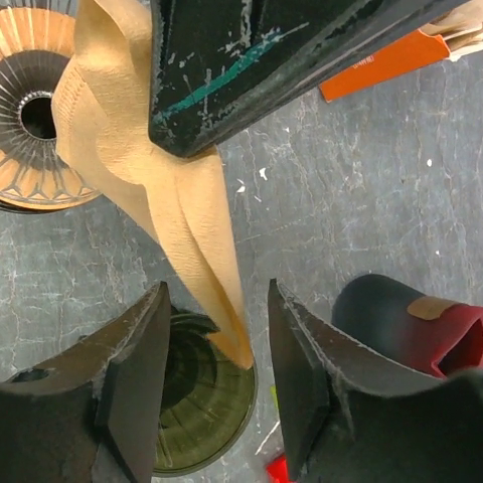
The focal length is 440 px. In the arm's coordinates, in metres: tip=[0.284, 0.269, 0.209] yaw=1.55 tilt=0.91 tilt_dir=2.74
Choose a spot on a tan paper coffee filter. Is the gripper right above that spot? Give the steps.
Tan paper coffee filter: at (167, 188)
Going straight down, the gripper lands at: (107, 249)
Offset right in the picture ≈ -0.027 m (measured in the arm's xy plane; from this camera angle, the point appears right of the landing spot)
Offset up in the picture ≈ 0.033 m
Picture right, in the arm's axes = (cos(yaw), sin(yaw)) = (cos(1.55), sin(1.55)) = (0.021, 1.000)
Picture up, in the arm's axes = (-sin(yaw), cos(yaw)) = (-1.000, 0.021)
Move = offset right × picture right + offset up × picture up = -0.027 × (0.021, 1.000) + 0.033 × (-1.000, 0.021) = (-0.034, -0.026) m
Goal = tip + move = (0.284, 0.269) + (-0.034, -0.026) = (0.250, 0.243) m
Length of the move = √((-0.034)² + (-0.026)²) = 0.043 m
Lined up (within 0.02 m)? 0.043 ≥ 0.02, so no
